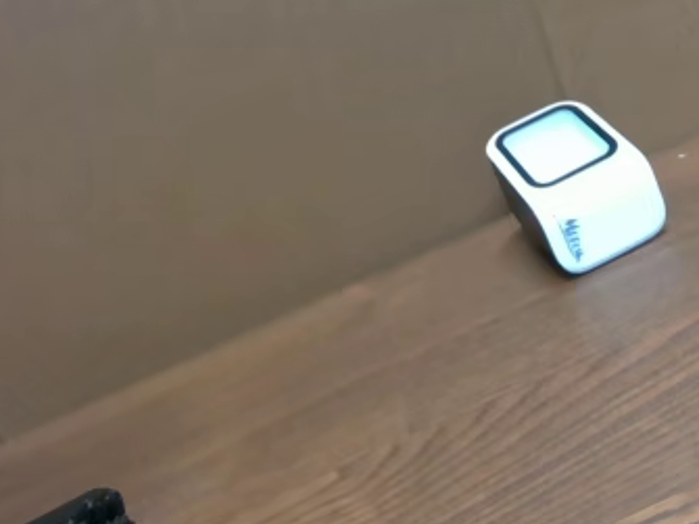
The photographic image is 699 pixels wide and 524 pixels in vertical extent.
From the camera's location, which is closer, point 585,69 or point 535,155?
point 535,155

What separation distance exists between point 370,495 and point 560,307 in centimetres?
17.7

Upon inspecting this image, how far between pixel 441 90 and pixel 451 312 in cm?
20.1

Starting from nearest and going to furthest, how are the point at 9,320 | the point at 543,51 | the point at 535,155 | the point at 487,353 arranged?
the point at 487,353 < the point at 535,155 < the point at 543,51 < the point at 9,320

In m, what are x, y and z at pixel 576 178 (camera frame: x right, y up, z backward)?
(0.158, 0.059, -0.457)

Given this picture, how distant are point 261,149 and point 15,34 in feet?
0.657

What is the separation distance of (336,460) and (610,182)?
0.850 feet

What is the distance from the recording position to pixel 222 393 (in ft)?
1.888

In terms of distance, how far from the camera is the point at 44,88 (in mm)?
608

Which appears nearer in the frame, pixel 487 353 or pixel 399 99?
pixel 487 353

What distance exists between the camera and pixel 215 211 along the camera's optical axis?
0.647 meters

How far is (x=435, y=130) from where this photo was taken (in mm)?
604

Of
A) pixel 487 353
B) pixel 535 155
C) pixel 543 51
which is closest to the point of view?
pixel 487 353

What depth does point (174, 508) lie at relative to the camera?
463mm

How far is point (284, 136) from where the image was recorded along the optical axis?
2.013 feet

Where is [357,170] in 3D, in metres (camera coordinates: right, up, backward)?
(0.010, 0.082, -0.623)

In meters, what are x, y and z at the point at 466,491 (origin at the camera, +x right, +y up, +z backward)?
(0.060, -0.119, -0.341)

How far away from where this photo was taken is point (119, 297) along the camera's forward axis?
0.689 meters

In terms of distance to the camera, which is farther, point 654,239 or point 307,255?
point 307,255

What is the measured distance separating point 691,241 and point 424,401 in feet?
0.702

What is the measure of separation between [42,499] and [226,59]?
14.72 inches

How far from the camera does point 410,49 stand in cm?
57.5

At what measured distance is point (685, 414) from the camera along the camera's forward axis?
1.015ft
